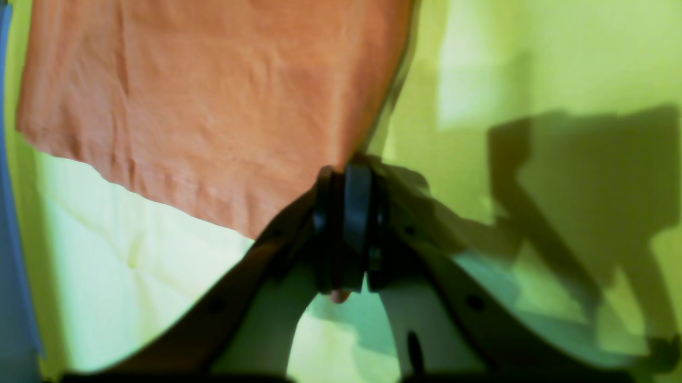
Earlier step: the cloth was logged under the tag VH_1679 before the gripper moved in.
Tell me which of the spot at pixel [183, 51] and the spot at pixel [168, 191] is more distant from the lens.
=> spot at pixel [168, 191]
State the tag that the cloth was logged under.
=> VH_1679
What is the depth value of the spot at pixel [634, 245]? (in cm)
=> 7.4
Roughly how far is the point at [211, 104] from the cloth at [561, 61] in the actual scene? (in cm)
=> 13.8
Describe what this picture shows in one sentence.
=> A dark gripper reaches in from the bottom of the view over an orange-brown cloth lying on a pale yellow-green surface, with shadows cast on the right.
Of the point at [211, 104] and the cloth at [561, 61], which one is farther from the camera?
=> point at [211, 104]
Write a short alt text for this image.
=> Gripper at an orange-brown cloth
